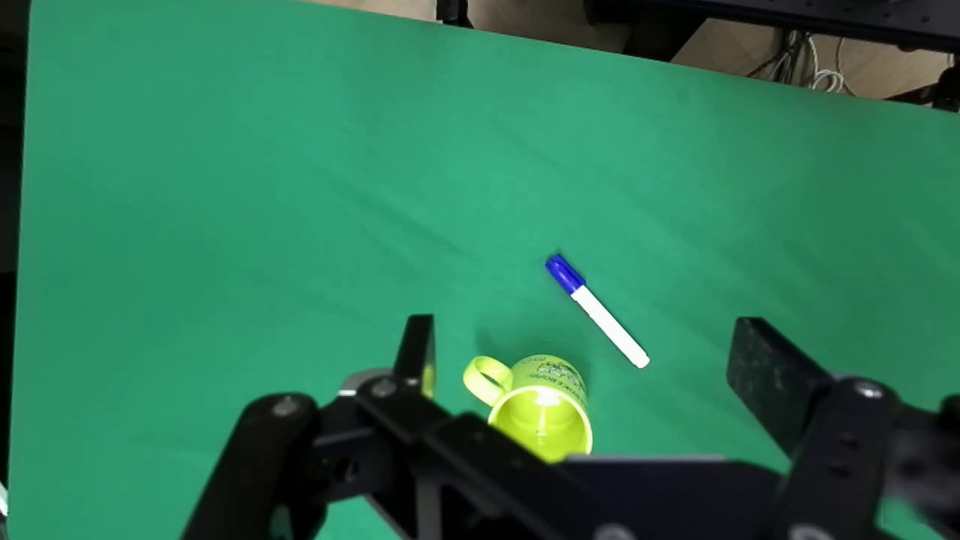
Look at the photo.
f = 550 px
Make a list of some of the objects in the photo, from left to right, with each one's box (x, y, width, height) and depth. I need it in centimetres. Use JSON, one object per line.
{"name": "yellow-green mug", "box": [463, 355, 130, 108], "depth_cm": 53.4}
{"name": "blue and white marker", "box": [545, 254, 105, 114], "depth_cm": 50.1}

